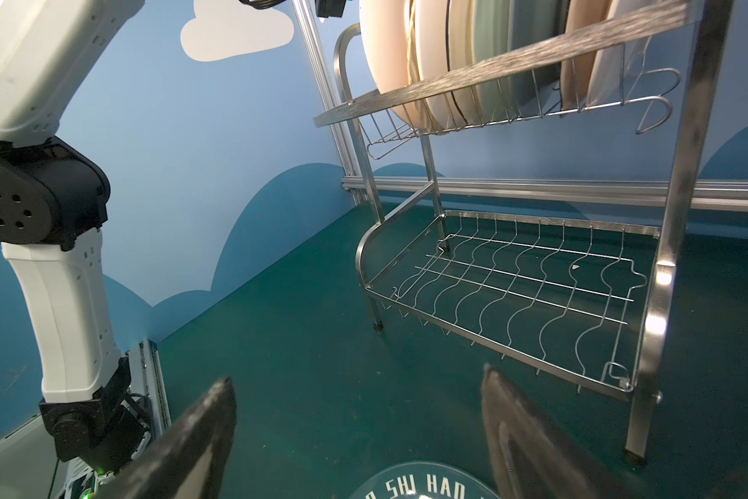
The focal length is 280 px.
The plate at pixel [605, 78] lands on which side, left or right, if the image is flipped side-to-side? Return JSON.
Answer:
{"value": "left"}
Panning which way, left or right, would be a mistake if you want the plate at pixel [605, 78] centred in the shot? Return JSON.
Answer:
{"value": "left"}
